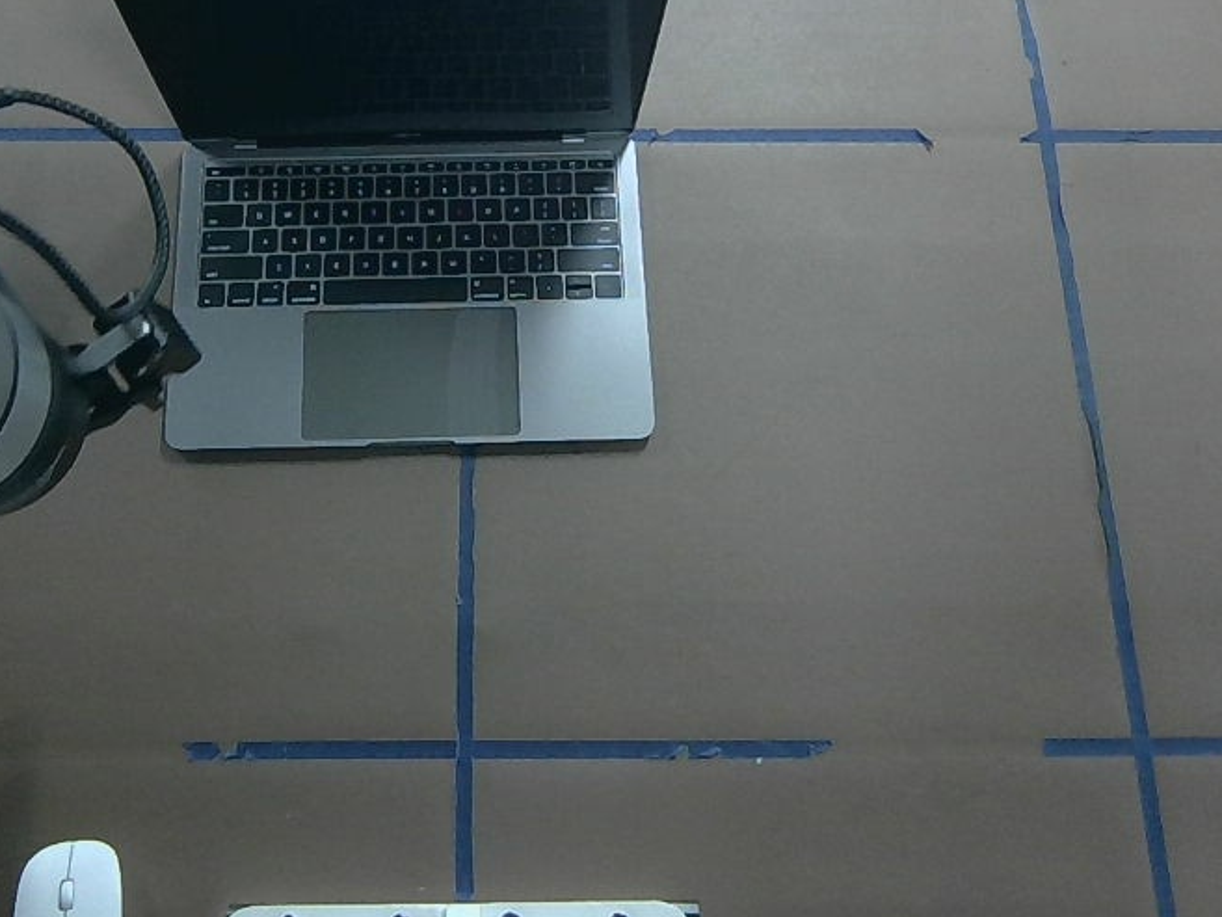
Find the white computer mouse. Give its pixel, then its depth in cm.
(69, 893), 70.7 cm
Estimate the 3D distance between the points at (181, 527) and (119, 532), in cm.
3.7
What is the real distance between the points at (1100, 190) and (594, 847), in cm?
54.5
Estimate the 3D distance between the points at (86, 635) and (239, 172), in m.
0.312
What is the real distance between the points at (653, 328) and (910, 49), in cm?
28.5
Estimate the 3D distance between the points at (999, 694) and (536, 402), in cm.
32.4
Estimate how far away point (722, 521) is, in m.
0.805
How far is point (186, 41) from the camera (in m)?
0.912
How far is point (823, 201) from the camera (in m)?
0.885
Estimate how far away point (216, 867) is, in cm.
73.4
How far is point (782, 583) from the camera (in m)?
0.790
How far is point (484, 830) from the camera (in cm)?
74.0
